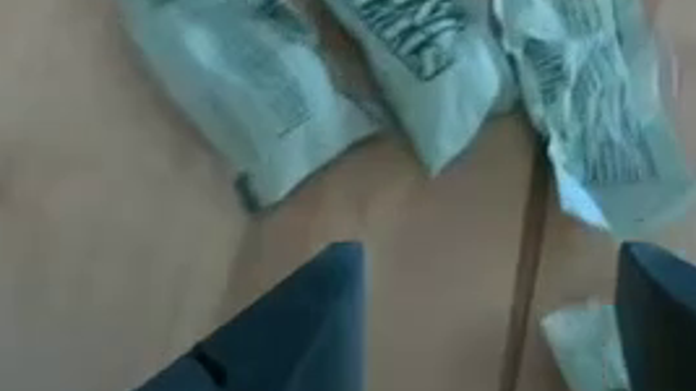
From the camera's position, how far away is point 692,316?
0.086 meters

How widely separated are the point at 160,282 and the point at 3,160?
0.028 m

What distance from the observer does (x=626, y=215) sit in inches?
5.31

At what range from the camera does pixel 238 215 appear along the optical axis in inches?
5.10

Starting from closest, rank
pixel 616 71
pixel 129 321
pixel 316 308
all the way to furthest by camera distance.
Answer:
pixel 316 308 → pixel 129 321 → pixel 616 71

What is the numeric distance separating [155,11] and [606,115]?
0.247 feet

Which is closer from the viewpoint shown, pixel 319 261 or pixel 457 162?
pixel 319 261

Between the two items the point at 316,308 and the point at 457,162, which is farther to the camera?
the point at 457,162

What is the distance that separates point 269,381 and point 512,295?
0.069m

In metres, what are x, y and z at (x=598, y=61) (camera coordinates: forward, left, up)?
(0.144, -0.044, 0.023)

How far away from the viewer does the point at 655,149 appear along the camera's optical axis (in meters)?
0.141

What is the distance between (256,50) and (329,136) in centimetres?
1.7

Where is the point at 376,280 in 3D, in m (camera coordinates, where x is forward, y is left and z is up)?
(0.130, -0.005, -0.013)

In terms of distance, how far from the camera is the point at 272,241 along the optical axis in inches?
5.08

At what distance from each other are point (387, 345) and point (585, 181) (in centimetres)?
4.2

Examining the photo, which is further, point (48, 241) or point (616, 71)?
point (616, 71)

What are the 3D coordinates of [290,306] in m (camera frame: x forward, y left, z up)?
(0.088, 0.006, -0.011)

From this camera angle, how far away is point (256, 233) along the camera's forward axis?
0.129 metres

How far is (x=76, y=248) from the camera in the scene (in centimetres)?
12.4

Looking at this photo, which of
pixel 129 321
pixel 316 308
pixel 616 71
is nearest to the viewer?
pixel 316 308

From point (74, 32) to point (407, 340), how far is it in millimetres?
69

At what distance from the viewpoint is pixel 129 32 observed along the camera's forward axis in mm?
135

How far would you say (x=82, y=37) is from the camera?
5.26 inches
